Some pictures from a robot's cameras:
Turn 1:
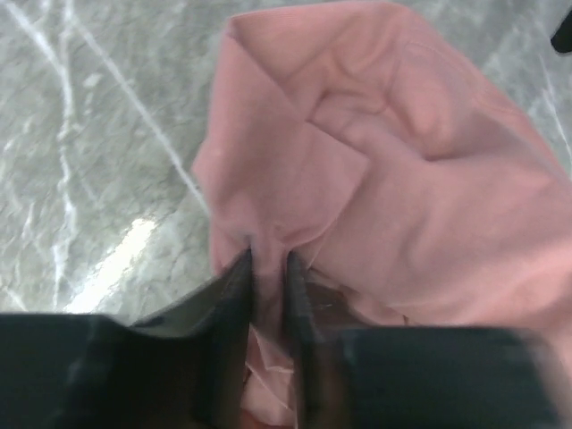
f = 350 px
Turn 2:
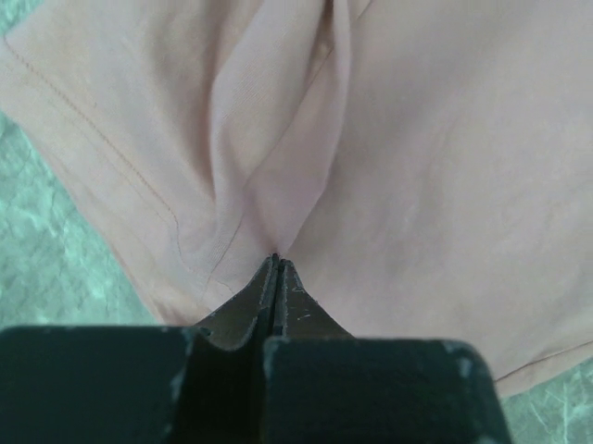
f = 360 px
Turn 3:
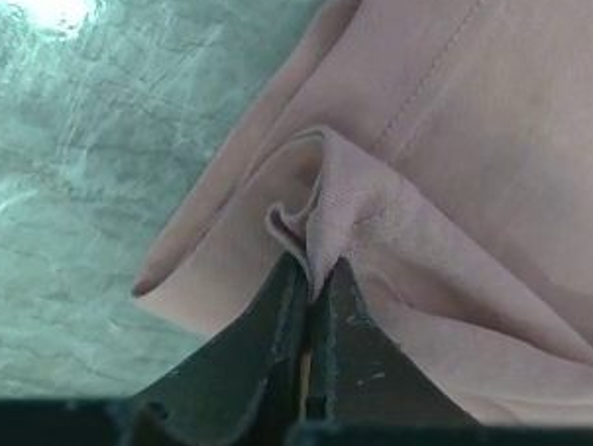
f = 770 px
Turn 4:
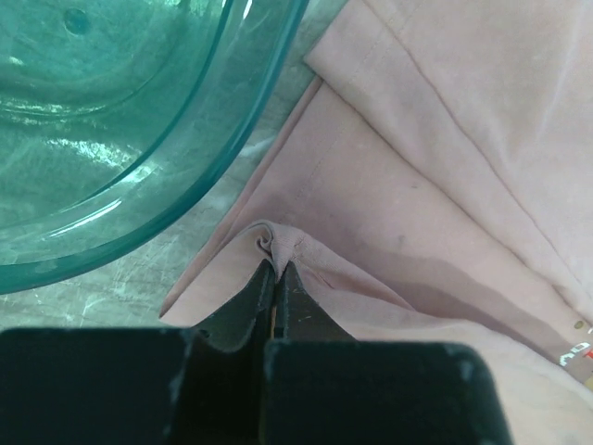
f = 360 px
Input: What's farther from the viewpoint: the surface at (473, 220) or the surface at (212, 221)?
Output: The surface at (473, 220)
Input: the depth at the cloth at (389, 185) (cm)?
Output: Approximately 18.4 cm
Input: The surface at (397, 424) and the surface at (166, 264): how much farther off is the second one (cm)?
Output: Approximately 15.2 cm
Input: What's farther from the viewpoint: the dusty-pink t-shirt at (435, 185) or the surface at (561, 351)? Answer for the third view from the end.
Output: The surface at (561, 351)
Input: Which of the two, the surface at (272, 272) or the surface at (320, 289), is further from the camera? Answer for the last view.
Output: The surface at (320, 289)
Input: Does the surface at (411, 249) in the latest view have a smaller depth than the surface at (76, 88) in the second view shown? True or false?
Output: False
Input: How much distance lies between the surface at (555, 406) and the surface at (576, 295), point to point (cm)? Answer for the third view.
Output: Approximately 2.9 cm
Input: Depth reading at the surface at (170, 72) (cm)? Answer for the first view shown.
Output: Approximately 18.2 cm
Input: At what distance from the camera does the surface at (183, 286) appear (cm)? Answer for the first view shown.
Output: Approximately 19.1 cm
